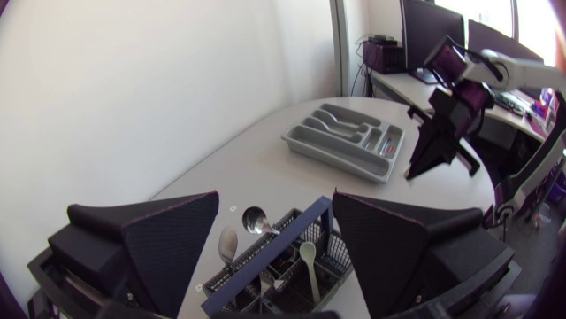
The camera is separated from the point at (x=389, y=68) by 1.131 m.
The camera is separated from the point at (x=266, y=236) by 0.312 m.
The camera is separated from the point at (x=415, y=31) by 0.822 m.
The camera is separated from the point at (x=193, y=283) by 0.345 m.
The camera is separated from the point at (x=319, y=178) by 0.556 m.
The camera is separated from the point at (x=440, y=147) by 0.213 m.
